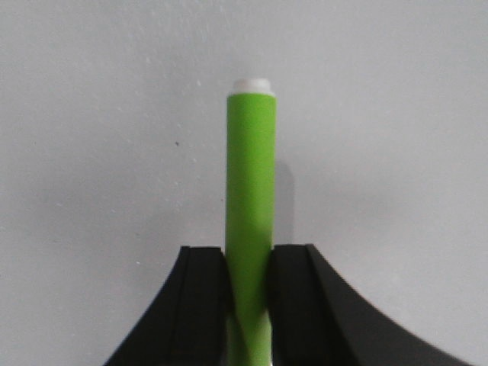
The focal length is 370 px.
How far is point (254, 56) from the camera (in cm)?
15.5
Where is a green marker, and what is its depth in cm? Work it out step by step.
Location: (252, 102)
Endpoints: (225, 222), (272, 222)
Size in the image = 272 − 225 = 47 px
Actual size ≈ 1.3 cm
Depth = focal length × actual size / size in the image = 370 × 1.3 / 47 = 10.2 cm
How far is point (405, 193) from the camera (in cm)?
15.6
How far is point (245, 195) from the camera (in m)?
0.10
